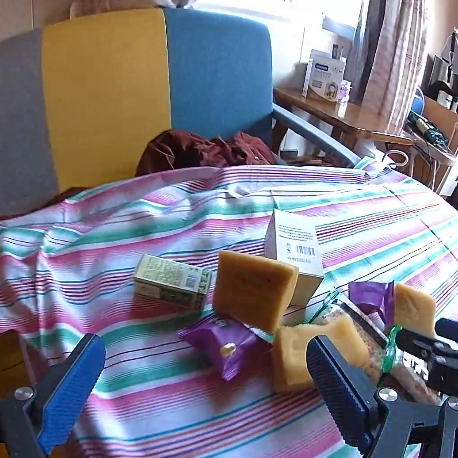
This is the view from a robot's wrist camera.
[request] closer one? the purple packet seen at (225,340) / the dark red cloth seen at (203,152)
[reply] purple packet
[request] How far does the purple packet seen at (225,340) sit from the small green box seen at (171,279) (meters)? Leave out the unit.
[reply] 0.076
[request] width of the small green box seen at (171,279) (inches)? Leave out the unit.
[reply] 1.5
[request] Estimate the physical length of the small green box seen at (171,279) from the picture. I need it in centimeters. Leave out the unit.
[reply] 7.1
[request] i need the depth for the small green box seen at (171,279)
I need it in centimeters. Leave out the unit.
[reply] 25.0
